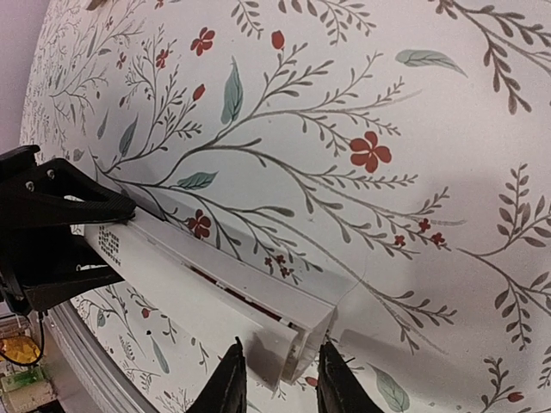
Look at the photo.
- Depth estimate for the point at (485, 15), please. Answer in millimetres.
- 68 millimetres
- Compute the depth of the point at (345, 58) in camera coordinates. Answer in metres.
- 0.097 metres
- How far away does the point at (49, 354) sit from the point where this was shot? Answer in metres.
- 0.443 metres
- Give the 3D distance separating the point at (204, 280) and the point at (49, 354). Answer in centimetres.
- 64.4 centimetres
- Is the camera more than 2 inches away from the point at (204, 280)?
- yes
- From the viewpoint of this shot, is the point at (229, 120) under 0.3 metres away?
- yes
